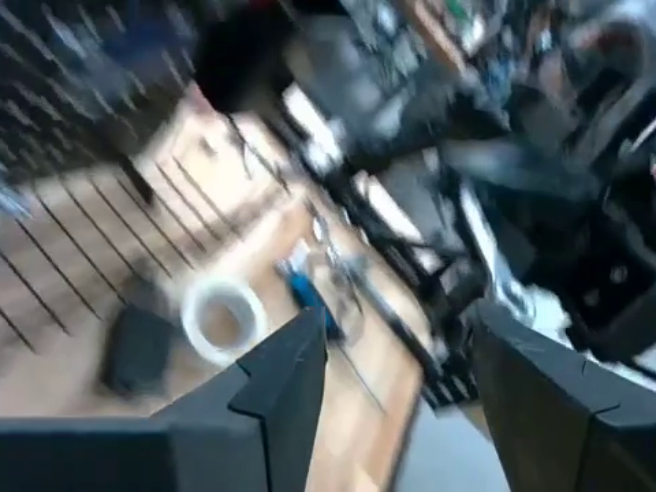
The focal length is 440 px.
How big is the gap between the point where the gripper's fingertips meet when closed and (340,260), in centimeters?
68.3

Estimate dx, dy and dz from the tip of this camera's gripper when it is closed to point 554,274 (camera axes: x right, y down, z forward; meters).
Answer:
(0.103, -0.005, 0.120)

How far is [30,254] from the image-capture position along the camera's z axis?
0.482 metres

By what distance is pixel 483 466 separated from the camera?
6.341 ft

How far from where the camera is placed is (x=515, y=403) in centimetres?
7.8

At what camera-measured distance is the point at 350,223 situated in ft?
2.821

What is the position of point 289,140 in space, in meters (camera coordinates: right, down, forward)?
(-0.072, -0.201, 0.849)

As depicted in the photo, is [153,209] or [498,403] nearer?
[498,403]

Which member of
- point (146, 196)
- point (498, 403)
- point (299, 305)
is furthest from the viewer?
point (299, 305)

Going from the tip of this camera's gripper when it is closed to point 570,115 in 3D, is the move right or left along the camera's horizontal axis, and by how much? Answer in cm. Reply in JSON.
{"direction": "right", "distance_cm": 11.5}

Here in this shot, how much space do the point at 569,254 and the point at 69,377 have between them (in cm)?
46.3

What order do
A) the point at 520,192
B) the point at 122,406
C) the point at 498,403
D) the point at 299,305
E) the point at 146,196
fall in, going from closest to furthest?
the point at 498,403
the point at 520,192
the point at 122,406
the point at 146,196
the point at 299,305

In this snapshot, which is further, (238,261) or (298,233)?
(298,233)

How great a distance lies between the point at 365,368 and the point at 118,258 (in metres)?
0.399

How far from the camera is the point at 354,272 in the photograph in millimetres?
799

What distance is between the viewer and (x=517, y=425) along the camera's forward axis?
77mm

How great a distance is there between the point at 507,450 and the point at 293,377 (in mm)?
45

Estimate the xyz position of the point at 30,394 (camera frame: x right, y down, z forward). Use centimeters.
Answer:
(-27.5, 13.8, 42.8)

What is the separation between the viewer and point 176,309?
55.3 cm

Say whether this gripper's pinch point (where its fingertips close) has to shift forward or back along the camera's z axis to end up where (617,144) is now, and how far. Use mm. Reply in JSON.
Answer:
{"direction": "forward", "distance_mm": 112}

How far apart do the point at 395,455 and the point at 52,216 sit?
566 millimetres

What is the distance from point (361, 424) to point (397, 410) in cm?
8.6

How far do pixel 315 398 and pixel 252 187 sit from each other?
667 mm

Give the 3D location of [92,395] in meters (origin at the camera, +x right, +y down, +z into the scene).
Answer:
(-0.236, 0.150, 0.459)

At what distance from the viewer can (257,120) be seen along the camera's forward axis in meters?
0.817

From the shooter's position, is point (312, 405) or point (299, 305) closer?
point (312, 405)

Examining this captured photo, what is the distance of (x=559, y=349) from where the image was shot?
7.7 cm
